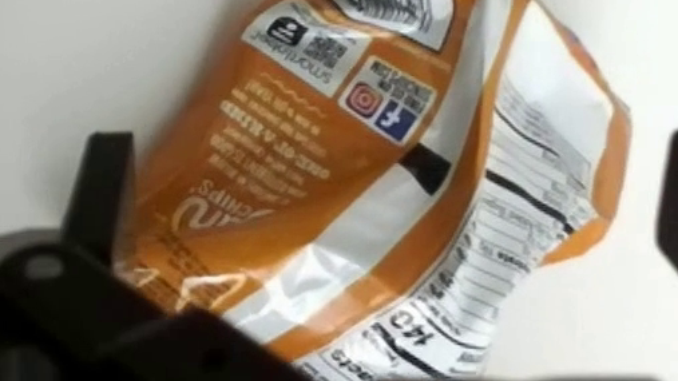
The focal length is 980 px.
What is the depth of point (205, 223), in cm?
24.5
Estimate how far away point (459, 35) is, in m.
0.248
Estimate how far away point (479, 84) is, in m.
0.241
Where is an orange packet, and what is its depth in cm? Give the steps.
Position in the image: (276, 120)
Opposite edges: (213, 57), (537, 269)
Size in the image = √((537 - 213)² + (269 - 57)²) = 387 px
Real size ≈ 9.9 cm
Depth = focal length × real size / size in the image = 980 × 9.9 / 387 = 25.1 cm
